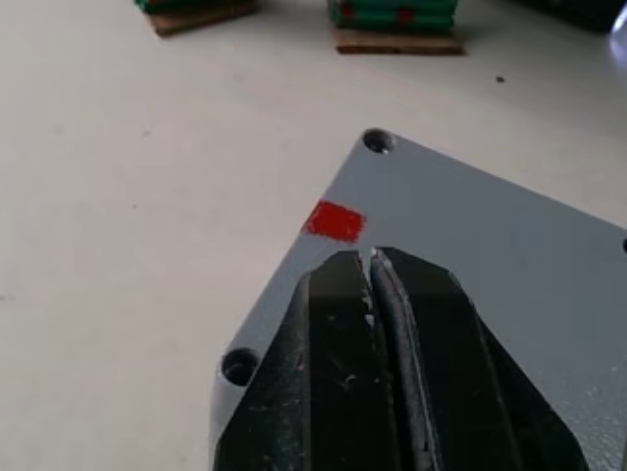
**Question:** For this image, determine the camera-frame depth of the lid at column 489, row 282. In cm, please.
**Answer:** 15.0 centimeters

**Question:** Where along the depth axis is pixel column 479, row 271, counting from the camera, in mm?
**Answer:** 151 millimeters

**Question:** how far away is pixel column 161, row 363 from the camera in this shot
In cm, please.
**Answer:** 19.8 centimeters

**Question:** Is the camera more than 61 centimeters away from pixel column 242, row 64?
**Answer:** no

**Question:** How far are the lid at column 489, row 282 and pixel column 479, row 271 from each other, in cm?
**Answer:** 0.3 centimeters

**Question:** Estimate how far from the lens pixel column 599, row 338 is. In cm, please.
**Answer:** 14.6 centimeters

